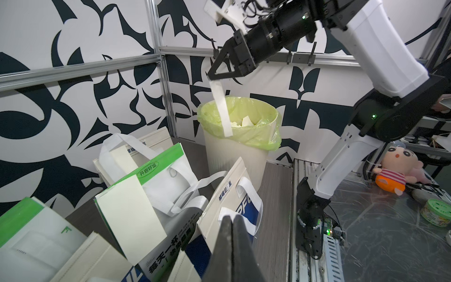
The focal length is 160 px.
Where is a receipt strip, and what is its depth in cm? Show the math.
Position in the image: (221, 107)
Endpoints: (214, 80), (230, 136)
Size in the image = √((230 − 214)² + (136 − 80)²) = 58 px
Real size ≈ 14.8 cm
Distance = focal length × real size / size in the image = 160 × 14.8 / 58 = 40.8 cm
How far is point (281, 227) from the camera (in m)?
0.518
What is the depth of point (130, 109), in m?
0.719
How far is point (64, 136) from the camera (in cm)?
51.3
